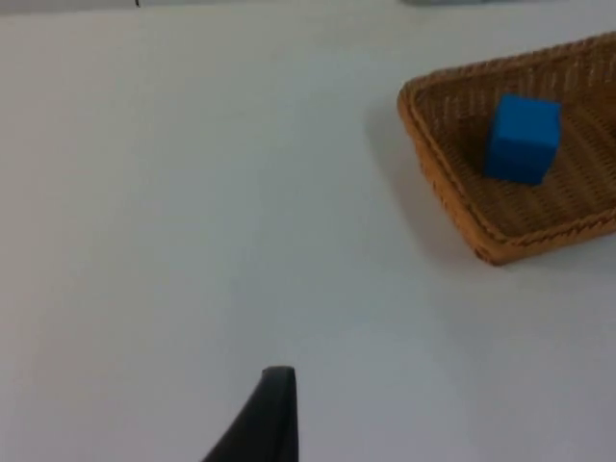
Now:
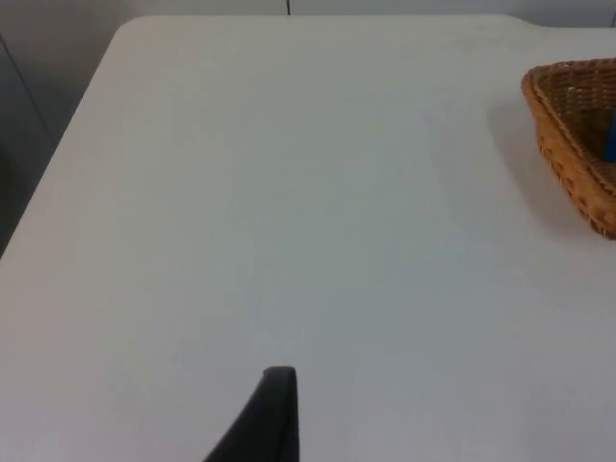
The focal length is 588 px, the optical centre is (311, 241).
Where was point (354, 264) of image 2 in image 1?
[240, 328]
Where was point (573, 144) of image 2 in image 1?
[453, 178]
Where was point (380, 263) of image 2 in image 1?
[268, 323]
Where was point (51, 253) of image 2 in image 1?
out of view
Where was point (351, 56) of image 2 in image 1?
[214, 58]
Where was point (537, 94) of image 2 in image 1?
[414, 118]
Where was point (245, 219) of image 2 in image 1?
[112, 286]
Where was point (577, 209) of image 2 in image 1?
[462, 234]
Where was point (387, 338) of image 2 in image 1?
hidden
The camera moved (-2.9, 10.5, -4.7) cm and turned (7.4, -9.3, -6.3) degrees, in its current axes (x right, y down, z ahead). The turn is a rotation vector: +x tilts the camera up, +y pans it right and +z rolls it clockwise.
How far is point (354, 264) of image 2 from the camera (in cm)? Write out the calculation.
Match in image 1: (240, 328)
Lens distortion: small
Corrected for the turn = (240, 328) rotated by (-7.4, 9.3, 6.3) degrees = (322, 403)
Disparity in y = 403 - 264 = 139 px
Pixels from centre = 403 - 241 = 162 px
Depth = (focal length · move down - pixels from centre · move ahead) / disparity = (588 · 10.5 - 162 · (-4.7)) / 139 = (6174 - (-761.4)) / 139 = 6935.4 / 139 = 49.9 cm
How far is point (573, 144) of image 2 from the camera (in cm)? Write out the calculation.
Match in image 1: (453, 178)
Lens distortion: small
Corrected for the turn = (453, 178) rotated by (-7.4, 9.3, 6.3) degrees = (560, 275)
Disparity in y = 275 - 144 = 131 px
Pixels from centre = 275 - 241 = 34 px
Depth = (focal length · move down - pixels from centre · move ahead) / disparity = (588 · 10.5 - 34 · (-4.7)) / 131 = (6174 - (-159.8)) / 131 = 6333.8 / 131 = 48.3 cm
